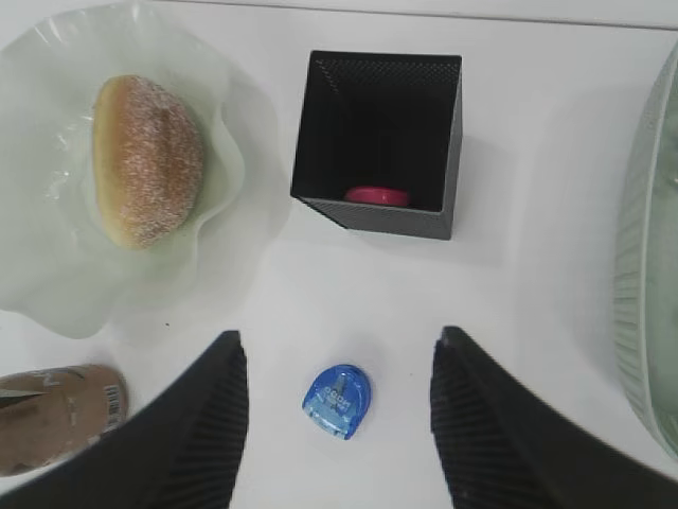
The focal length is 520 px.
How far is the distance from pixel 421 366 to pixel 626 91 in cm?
20.4

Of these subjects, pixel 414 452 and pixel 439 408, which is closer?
pixel 439 408

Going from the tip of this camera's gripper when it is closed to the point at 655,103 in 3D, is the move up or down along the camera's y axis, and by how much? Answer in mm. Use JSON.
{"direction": "up", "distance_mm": 83}

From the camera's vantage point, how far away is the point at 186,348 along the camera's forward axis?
1.196 feet

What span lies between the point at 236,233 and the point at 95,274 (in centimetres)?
10.6

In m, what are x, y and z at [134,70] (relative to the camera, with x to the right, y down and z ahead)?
(-0.146, -0.115, 0.369)

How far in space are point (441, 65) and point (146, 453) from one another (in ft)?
0.659

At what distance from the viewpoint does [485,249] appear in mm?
320

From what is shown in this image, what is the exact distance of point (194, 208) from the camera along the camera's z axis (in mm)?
370

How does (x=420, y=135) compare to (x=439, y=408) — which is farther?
(x=420, y=135)

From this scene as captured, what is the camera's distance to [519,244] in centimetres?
31.6

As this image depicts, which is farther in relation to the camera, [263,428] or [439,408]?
[263,428]

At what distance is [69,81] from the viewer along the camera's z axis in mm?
378

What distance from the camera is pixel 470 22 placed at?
335 millimetres

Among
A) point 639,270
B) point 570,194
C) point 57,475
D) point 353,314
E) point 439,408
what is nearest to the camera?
point 57,475

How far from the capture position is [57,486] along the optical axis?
64 millimetres

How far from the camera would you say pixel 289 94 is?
1.194ft

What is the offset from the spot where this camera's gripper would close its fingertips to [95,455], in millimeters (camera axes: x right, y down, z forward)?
(-32, 5, -50)

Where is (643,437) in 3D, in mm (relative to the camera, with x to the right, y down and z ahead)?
(167, 112, 289)

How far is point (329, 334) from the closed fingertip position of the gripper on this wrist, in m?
0.222

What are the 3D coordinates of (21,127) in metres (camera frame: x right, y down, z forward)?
(-0.231, -0.077, 0.379)

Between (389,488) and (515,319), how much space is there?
0.128 m

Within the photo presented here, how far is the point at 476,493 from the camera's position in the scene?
0.090m

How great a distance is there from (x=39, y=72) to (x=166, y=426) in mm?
371

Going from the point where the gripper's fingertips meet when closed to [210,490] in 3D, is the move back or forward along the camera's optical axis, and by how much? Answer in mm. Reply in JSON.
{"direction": "back", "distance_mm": 32}

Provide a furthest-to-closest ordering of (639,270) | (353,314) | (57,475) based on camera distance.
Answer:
(353,314), (639,270), (57,475)

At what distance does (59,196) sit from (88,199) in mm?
23
